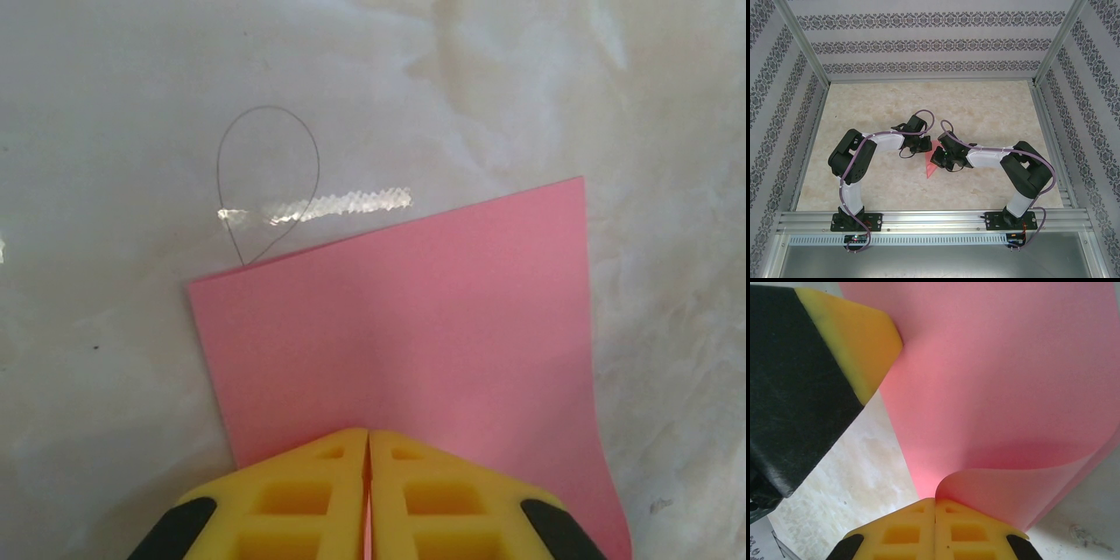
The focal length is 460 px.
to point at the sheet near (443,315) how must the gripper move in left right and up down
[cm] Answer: right by 1.6, up by 2.3
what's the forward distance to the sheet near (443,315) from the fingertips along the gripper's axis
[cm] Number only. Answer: 1.5
